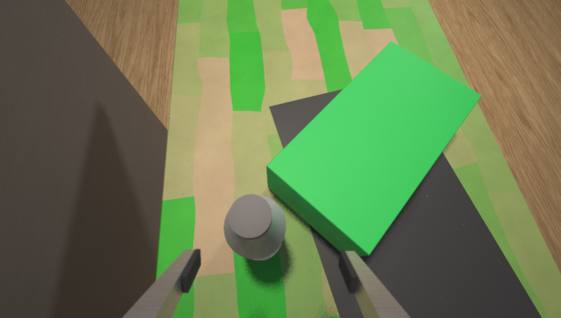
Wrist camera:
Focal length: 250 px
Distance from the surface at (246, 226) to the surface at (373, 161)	6.8in
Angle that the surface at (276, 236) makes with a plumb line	24 deg
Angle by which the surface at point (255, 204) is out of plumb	90 deg
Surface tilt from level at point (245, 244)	66 deg
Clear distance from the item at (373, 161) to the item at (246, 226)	1.1in
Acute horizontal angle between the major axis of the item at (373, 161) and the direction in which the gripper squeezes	48 deg
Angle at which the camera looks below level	67 deg
